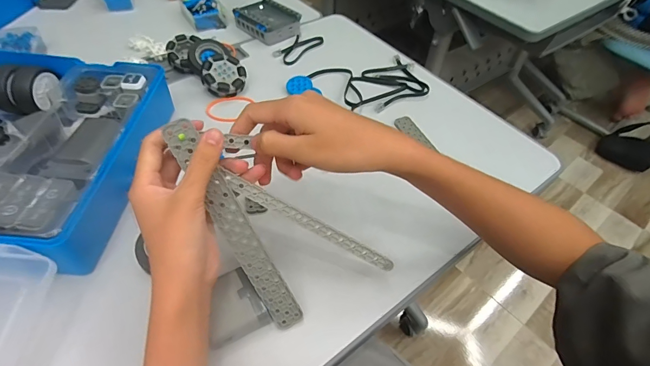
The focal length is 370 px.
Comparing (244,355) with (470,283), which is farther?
(470,283)

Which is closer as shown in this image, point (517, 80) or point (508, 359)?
point (508, 359)

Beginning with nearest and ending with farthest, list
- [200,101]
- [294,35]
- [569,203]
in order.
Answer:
[200,101] < [294,35] < [569,203]

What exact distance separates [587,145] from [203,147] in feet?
5.357

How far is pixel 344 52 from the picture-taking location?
2.052 feet

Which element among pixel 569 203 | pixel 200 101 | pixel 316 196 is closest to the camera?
pixel 316 196

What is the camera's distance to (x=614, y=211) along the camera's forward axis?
4.074ft

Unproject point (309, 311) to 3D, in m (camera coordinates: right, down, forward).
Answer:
(-0.015, 0.122, 0.346)

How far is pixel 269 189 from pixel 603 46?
153.0 cm

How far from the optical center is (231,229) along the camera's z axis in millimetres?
307

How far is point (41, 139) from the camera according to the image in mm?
397

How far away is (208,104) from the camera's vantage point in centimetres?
52.5

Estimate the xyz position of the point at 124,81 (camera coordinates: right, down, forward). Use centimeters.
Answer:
(-23.8, -12.1, 43.5)

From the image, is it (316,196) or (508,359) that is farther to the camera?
(508,359)

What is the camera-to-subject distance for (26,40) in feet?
1.835

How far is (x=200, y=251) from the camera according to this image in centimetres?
27.0

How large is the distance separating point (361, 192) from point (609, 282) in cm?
24.0

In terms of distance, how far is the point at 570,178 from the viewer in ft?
4.299

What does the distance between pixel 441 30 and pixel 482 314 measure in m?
0.781

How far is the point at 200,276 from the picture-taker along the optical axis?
26.8cm

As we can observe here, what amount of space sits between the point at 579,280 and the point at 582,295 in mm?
13

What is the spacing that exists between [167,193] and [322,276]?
0.172 m

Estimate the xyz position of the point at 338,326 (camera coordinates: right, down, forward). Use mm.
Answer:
(12, 135, 343)
